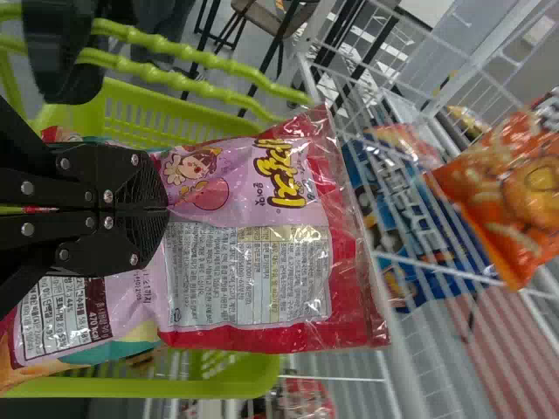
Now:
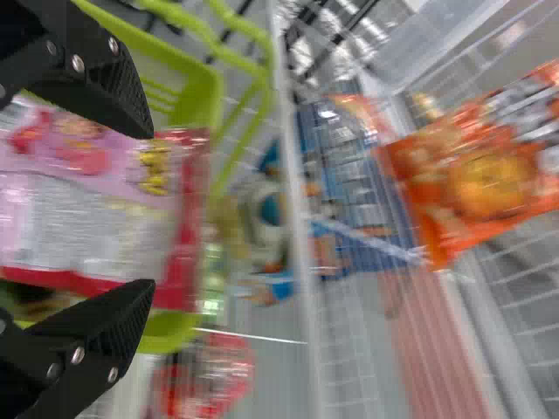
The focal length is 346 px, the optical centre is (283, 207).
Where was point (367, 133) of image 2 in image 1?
[413, 160]
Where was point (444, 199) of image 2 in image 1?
[510, 214]
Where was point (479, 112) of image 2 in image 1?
[528, 122]
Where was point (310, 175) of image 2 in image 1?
[364, 209]
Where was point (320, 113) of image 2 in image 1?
[362, 147]
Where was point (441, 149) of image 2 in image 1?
[495, 165]
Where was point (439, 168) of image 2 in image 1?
[498, 185]
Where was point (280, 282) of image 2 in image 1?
hidden
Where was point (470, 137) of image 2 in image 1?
[524, 149]
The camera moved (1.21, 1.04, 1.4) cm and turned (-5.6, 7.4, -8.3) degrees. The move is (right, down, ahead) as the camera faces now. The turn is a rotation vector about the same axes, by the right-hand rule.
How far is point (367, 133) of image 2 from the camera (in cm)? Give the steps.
Match in image 1: (413, 160)
Lens distortion: small
With the camera's turn undone = (413, 160) rotated by (5.6, -7.4, 8.3) degrees = (373, 143)
Parallax in y = 143 - 133 = 10 px
Pixels from centre = 143 - 207 = -64 px
Depth = (focal length · move down - pixels from centre · move ahead) / parallax = (346 · 1.04 - (-64) · 1.4) / 10 = (359.84 - (-89.6)) / 10 = 449.44 / 10 = 44.9 cm
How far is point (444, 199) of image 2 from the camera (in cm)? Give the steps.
Match in image 1: (510, 214)
Lens distortion: small
With the camera's turn undone = (510, 214) rotated by (5.6, -7.4, 8.3) degrees = (450, 208)
Parallax in y = 208 - 199 = 9 px, too small to triangulate
Depth ≈ 32.8 cm
